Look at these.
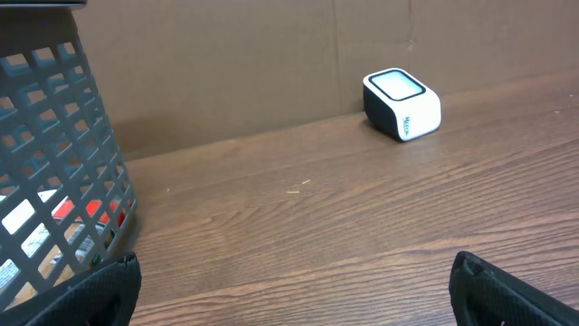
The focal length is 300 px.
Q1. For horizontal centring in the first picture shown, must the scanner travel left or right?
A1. left

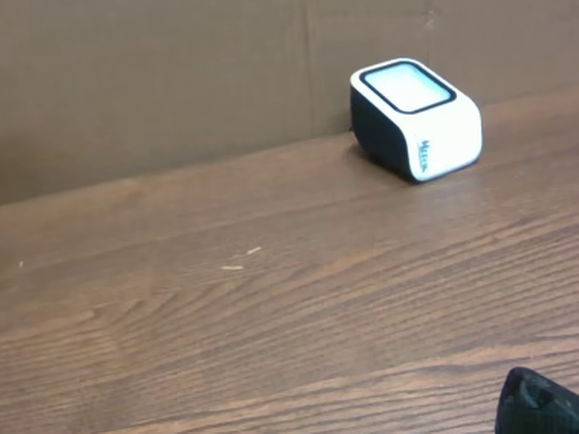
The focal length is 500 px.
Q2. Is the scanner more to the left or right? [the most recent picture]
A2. right

